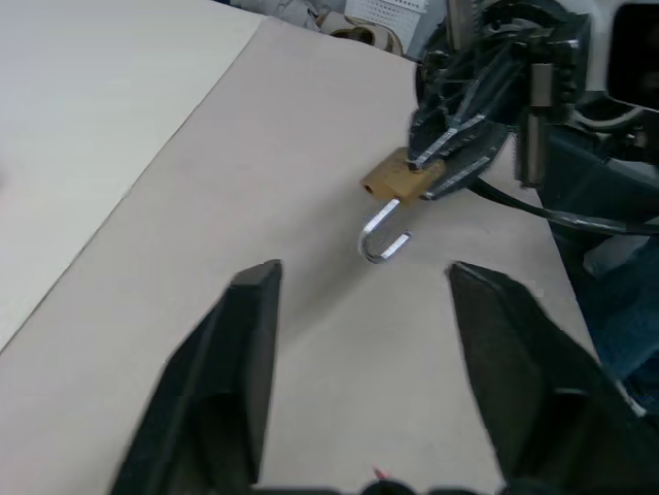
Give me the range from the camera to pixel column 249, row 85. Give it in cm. 41.3 cm
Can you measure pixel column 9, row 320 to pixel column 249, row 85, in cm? 30.5 cm
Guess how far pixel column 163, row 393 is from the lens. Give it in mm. 63 mm
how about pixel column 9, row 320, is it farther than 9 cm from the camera yes
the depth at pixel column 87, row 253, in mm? 239 mm
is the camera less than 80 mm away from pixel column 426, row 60 no
